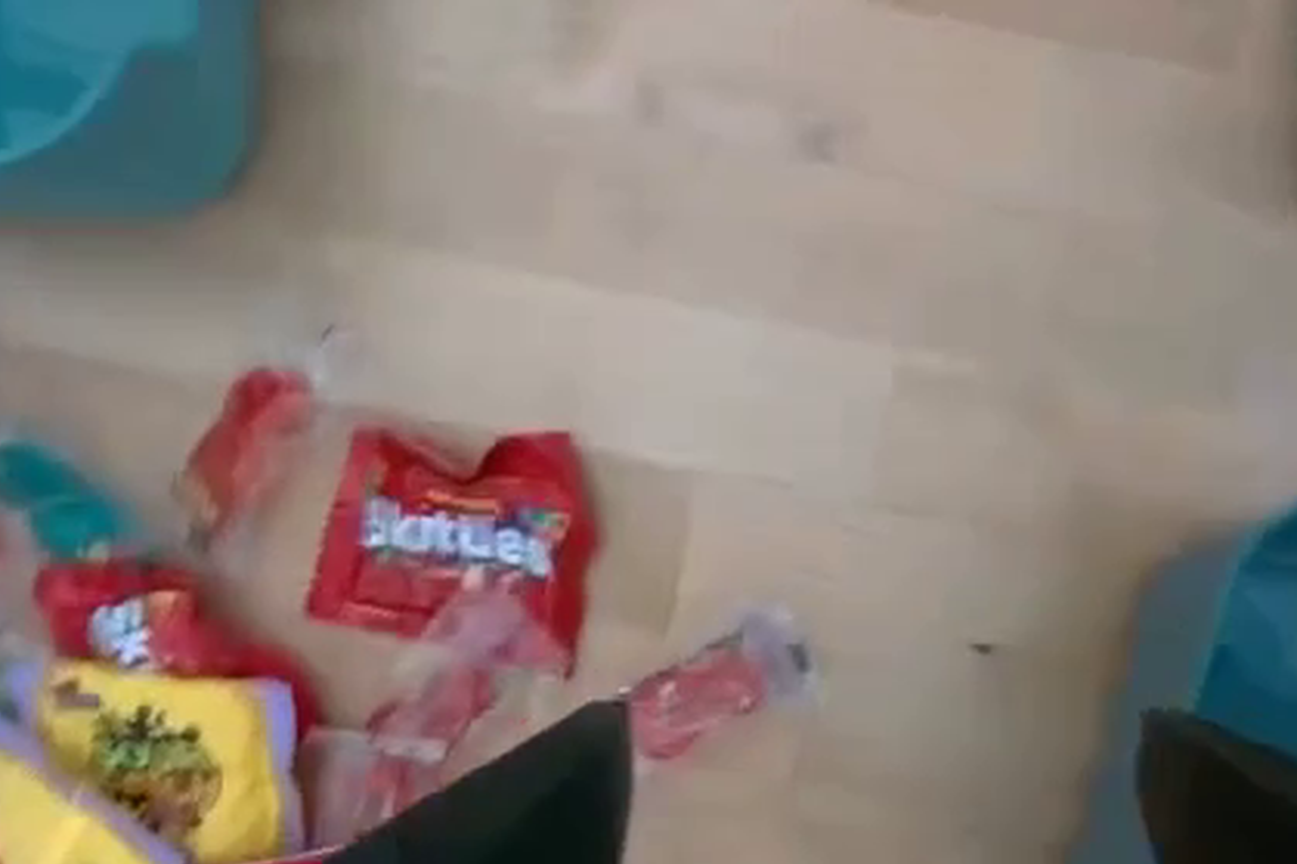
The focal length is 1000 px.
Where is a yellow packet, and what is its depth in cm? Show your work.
Location: (177, 741)
Edge pixels: (52, 756), (289, 779)
Size in the image = √((289 - 52)² + (779 - 756)²) = 238 px
Actual size ≈ 7.0 cm
Distance = focal length · actual size / size in the image = 1000 · 7.0 / 238 = 29.4 cm
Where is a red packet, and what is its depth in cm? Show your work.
Location: (438, 528)
Edge pixels: (334, 504), (589, 557)
Size in the image = √((589 - 334)² + (557 - 504)²) = 260 px
Actual size ≈ 7.5 cm
Distance = focal length · actual size / size in the image = 1000 · 7.5 / 260 = 28.8 cm
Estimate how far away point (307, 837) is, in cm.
28.6
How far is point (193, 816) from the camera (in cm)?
28.2
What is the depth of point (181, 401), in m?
0.289
